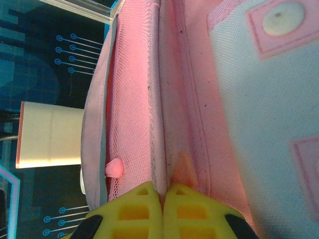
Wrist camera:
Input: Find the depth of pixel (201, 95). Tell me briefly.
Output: In camera coordinates, pixel (201, 95) has a depth of 10.6 cm.
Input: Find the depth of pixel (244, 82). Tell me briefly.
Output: In camera coordinates, pixel (244, 82) has a depth of 8.7 cm.
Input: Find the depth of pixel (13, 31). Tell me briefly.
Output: In camera coordinates, pixel (13, 31) has a depth of 52.9 cm.
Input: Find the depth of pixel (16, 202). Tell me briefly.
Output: In camera coordinates, pixel (16, 202) has a depth of 52.0 cm.
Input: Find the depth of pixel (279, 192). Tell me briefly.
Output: In camera coordinates, pixel (279, 192) has a depth of 7.5 cm.
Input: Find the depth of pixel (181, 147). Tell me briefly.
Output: In camera coordinates, pixel (181, 147) has a depth of 9.5 cm.
